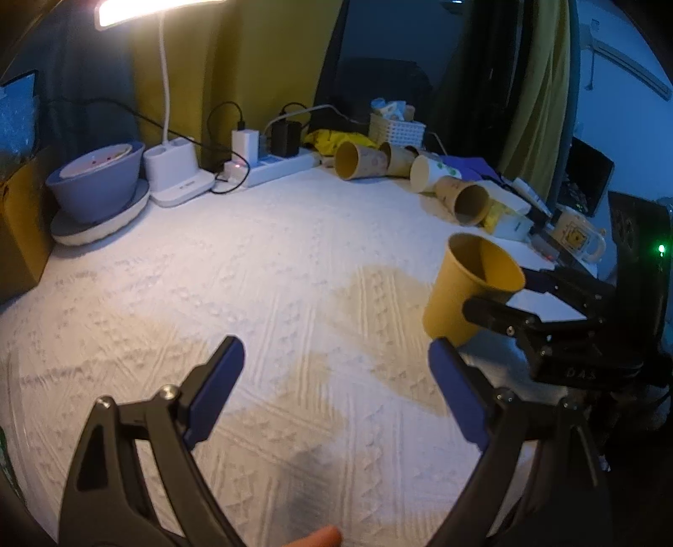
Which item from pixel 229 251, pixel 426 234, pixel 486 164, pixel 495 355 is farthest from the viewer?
pixel 486 164

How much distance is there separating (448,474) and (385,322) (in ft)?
0.44

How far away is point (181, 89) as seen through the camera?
25.9 cm

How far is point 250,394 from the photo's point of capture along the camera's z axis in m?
0.15

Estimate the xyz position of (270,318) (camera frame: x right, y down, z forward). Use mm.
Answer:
(-50, 36, 196)

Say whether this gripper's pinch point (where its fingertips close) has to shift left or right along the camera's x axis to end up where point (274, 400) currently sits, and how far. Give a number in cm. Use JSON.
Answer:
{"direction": "left", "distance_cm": 3.7}

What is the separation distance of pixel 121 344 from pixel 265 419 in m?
0.13

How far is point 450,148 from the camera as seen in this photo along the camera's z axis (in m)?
0.99

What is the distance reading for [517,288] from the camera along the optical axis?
149 mm

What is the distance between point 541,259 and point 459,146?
2.802 feet

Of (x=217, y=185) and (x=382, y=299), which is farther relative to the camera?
(x=217, y=185)

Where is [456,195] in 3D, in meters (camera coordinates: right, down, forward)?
(0.182, -0.114, 0.341)

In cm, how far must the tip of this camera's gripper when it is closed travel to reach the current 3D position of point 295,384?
5.4

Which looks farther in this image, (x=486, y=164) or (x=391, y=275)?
(x=486, y=164)

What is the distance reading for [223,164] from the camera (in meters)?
0.38

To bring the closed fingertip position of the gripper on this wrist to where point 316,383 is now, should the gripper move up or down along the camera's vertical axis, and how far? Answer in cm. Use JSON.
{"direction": "down", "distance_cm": 3.9}

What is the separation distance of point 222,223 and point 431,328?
256 millimetres

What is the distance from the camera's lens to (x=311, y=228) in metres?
0.30

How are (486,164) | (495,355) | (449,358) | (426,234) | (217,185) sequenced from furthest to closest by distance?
(486,164) > (217,185) > (426,234) > (495,355) > (449,358)

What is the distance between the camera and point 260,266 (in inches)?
9.42

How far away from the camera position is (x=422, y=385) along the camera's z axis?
0.17 meters

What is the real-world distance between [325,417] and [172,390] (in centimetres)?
10.2

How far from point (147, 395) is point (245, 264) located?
15.0 centimetres

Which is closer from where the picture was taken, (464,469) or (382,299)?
(464,469)

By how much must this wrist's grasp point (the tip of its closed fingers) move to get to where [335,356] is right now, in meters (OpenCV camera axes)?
(0.001, 0.026, 0.050)

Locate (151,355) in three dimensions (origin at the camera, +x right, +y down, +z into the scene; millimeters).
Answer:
(-132, 60, 146)

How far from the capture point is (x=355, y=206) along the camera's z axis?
1.203 feet
